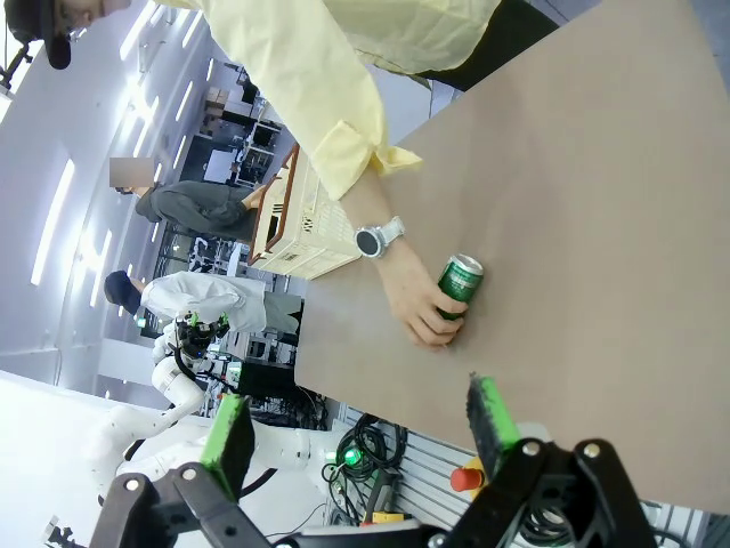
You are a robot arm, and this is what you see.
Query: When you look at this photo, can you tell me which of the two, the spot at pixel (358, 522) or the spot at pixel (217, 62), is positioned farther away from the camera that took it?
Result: The spot at pixel (217, 62)
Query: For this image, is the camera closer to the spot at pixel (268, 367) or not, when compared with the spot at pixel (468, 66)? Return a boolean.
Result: False
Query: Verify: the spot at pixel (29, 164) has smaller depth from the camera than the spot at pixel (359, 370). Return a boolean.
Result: False
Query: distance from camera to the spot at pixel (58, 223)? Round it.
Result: 2.8 metres
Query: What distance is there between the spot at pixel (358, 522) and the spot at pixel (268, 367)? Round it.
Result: 2.1 metres
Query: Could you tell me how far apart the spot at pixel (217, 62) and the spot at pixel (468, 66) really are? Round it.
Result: 5.7 metres
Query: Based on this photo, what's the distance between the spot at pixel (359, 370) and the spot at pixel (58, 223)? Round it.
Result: 3.3 metres
